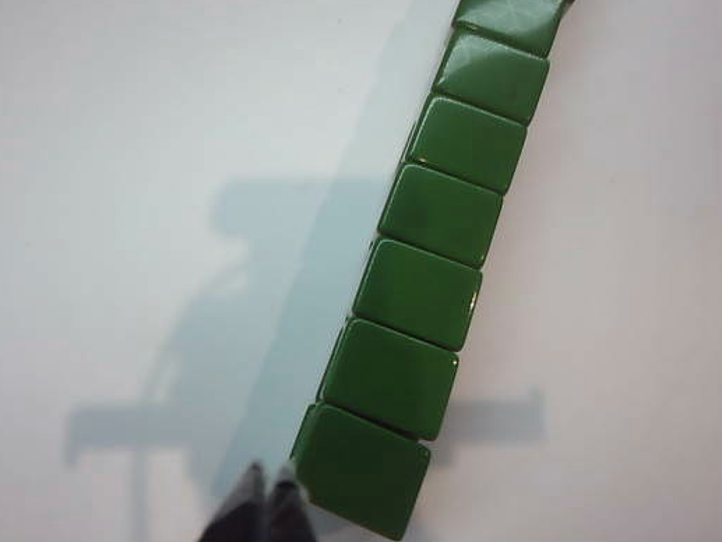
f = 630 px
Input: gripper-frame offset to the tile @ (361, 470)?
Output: right 2.0 centimeters, down 9.8 centimeters and forward 9.0 centimeters
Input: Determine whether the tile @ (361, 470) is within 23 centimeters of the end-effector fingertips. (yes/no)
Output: yes
